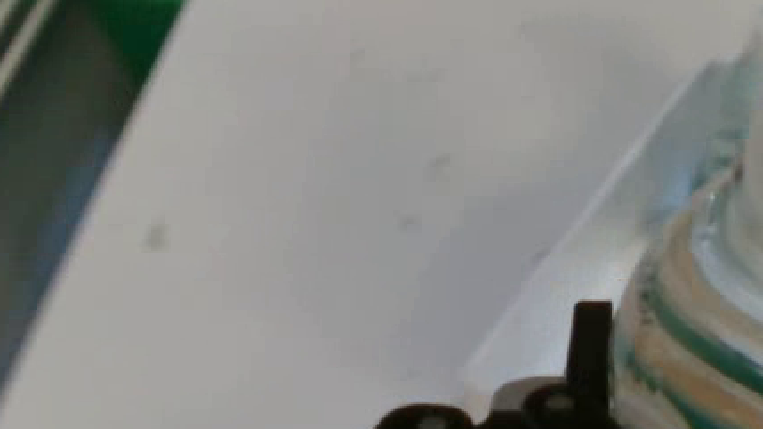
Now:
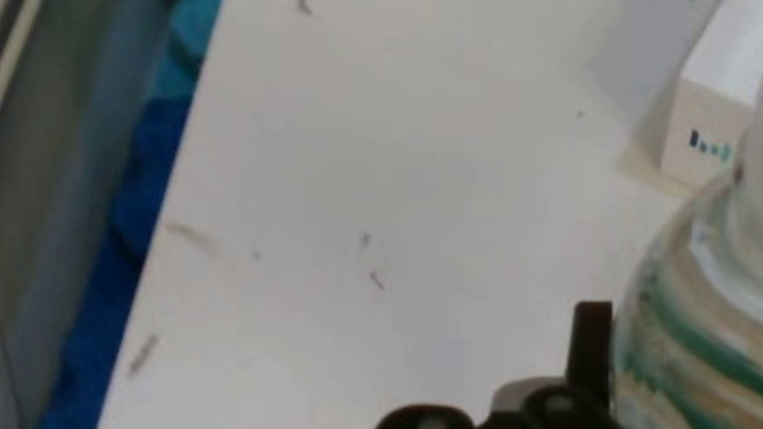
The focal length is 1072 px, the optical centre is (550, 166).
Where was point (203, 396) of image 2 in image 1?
out of view
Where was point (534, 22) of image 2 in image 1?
[370, 276]
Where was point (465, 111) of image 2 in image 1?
[281, 370]
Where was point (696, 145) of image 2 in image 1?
out of view
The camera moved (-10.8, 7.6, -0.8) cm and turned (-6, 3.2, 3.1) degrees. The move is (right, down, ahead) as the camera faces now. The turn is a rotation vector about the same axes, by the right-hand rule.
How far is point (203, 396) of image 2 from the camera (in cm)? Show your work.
Match in image 1: out of view, so can't triangulate
Depth by eye ≈ 44.1 cm
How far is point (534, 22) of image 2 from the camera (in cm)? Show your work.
Match in image 1: (370, 276)
Lens distortion: small
Corrected for the turn = (370, 276) rotated by (6, -3.2, -3.1) degrees = (312, 175)
Parallax in x = 312 - 534 = -222 px
Pixels from centre = 312 - 550 = -238 px
Depth = (focal length * move right - pixels from centre * move ahead) / parallax = (1072 * (-10.8) - (-238) * (-0.8)) / (-222) = (-11577.6 - 190.4) / (-222) = -11768 / (-222) = 53.0 cm
